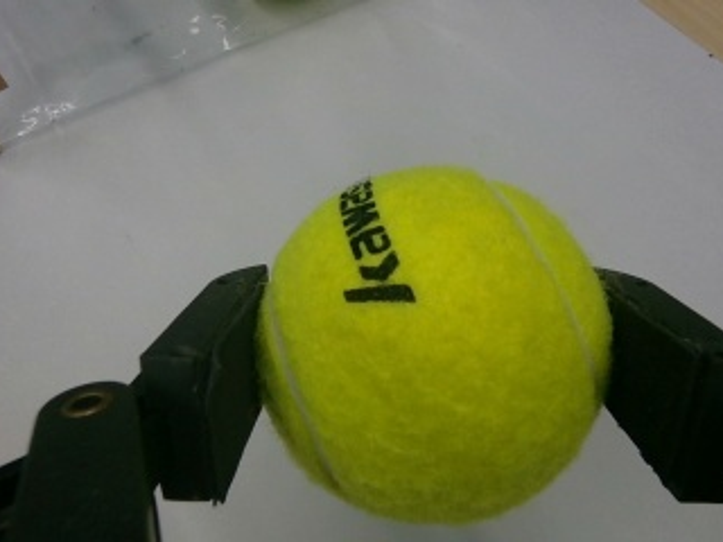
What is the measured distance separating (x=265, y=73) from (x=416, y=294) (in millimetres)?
215

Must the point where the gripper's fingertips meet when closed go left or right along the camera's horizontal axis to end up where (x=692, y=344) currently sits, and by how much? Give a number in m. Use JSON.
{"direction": "right", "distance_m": 0.033}

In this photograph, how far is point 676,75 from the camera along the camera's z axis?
246 mm

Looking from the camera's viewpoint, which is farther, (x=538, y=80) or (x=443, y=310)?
(x=538, y=80)

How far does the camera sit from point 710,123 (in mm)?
232

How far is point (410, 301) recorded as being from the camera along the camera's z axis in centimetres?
7.0

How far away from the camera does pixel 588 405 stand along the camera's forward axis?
0.075m

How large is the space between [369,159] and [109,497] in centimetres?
19.2

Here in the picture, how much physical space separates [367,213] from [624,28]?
0.263m

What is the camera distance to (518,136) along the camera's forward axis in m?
0.230

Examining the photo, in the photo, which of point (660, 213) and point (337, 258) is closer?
point (337, 258)

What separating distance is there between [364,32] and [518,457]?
24.7cm

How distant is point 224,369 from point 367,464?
0.99 inches

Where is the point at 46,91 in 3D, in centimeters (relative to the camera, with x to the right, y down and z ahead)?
(-15.4, -8.8, 24.6)

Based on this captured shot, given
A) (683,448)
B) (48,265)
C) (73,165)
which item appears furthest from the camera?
(73,165)

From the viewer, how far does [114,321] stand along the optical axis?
19.4 cm

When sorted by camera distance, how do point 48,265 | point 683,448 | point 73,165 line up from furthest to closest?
point 73,165, point 48,265, point 683,448

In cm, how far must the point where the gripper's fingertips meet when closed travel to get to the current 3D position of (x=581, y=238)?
12.5

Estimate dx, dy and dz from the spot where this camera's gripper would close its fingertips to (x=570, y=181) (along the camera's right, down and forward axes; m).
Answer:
(0.081, -0.047, 0.107)

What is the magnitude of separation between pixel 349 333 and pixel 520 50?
23.8 cm

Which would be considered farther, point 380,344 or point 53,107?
point 53,107

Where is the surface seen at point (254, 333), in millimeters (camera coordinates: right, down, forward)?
(-18, 11, 86)

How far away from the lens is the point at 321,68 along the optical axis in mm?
250

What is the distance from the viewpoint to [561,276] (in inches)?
2.92

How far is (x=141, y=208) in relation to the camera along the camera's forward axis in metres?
0.216

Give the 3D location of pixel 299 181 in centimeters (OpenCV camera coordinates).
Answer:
(-2.7, -4.0, 22.1)

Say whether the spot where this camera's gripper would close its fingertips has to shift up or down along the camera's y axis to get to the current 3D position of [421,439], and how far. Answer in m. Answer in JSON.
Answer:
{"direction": "down", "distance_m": 0.017}
